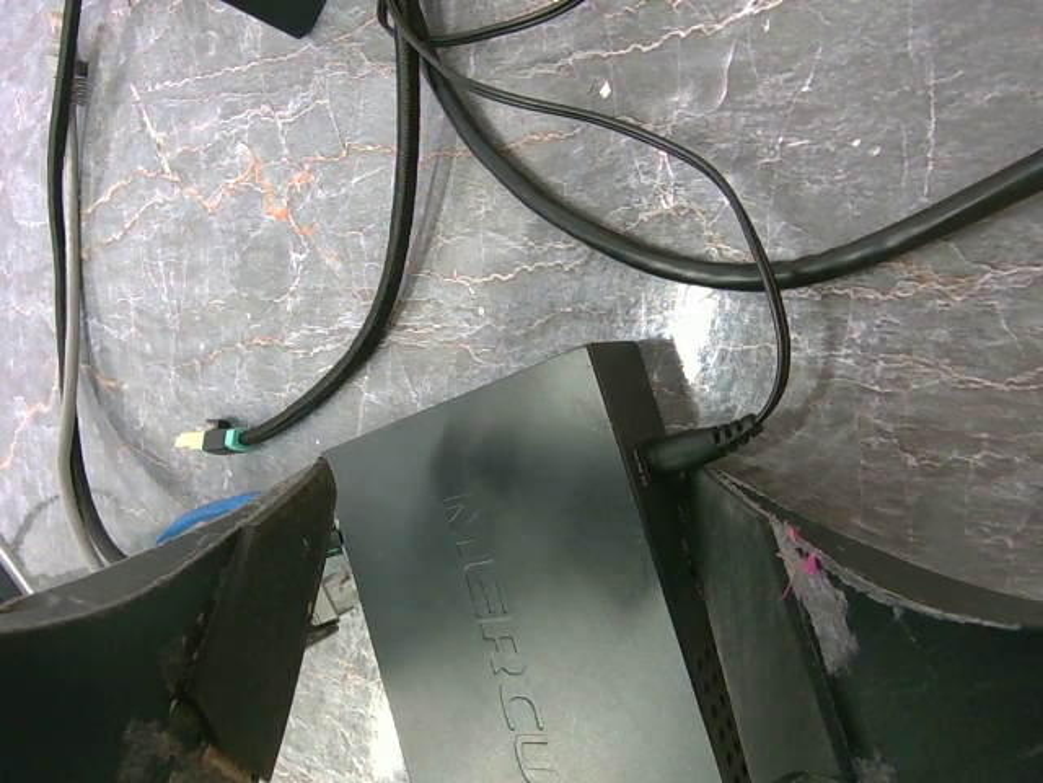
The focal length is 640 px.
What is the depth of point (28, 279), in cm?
39.5
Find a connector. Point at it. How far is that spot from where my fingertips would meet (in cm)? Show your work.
Where the fingertips would meet: at (510, 482), depth ≈ 14.9 cm
Connector: at (690, 449), depth ≈ 13.7 cm
Ahead = object depth − fingertip depth = 13.7 − 14.9 = -1.2 cm
Right of the fingertips ≈ 3.9 cm
Down from the fingertips ≈ -0.9 cm
Straight-line distance = √(ahead² + right² + down²) = √((-1.2)² + 3.9² + (-0.9)²) = 4.2 cm
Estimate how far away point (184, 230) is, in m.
0.28
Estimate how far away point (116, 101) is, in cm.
30.7
